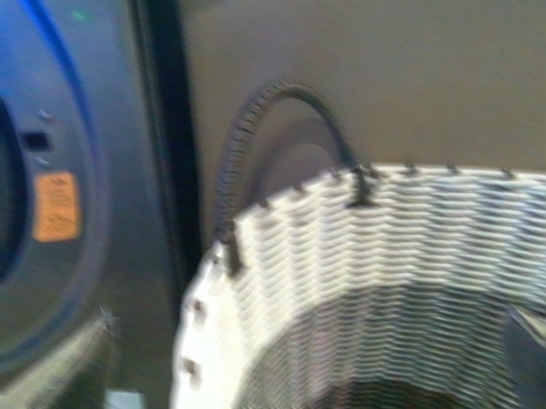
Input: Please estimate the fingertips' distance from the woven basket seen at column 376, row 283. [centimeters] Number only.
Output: 34.7
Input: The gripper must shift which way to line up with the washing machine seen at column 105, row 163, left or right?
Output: left
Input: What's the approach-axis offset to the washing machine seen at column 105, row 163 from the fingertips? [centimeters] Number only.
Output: 25.8
